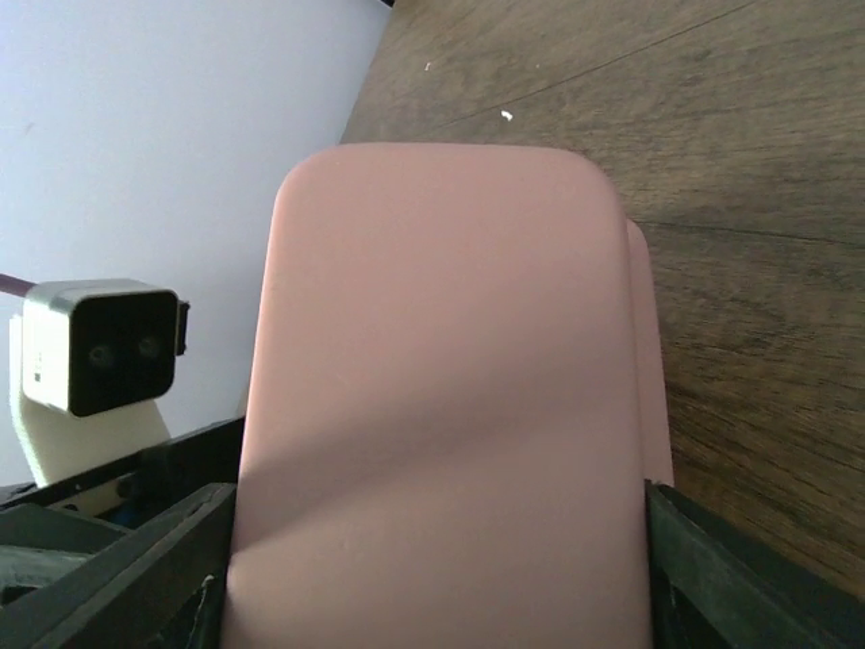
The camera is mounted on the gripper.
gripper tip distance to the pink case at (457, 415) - 2.1 cm
